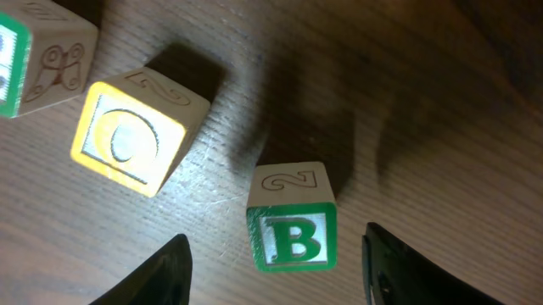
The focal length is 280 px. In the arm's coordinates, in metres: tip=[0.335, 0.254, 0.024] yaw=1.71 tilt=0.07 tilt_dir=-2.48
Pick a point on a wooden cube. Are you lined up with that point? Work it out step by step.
Wooden cube: pixel (144, 113)
Where the gripper would land: (268, 248)
Offset right in the picture ~ -0.037 m
Offset up in the picture ~ 0.049 m
Picture right, in the arm's axes = (cos(yaw), sin(yaw)) = (cos(1.71), sin(1.71)) = (-0.139, 0.990)
Picture up, in the arm's axes = (-sin(yaw), cos(yaw)) = (-0.990, -0.139)
Move = offset right * picture right + offset up * picture up = -0.037 * (-0.139, 0.990) + 0.049 * (-0.990, -0.139) = (-0.043, -0.043) m
Goal = tip + move = (0.335, 0.254) + (-0.043, -0.043) = (0.292, 0.211) m
Length of the move = sqrt((-0.043)**2 + (-0.043)**2) = 0.061 m
Lined up (within 0.02 m)? 0.061 >= 0.02, so no
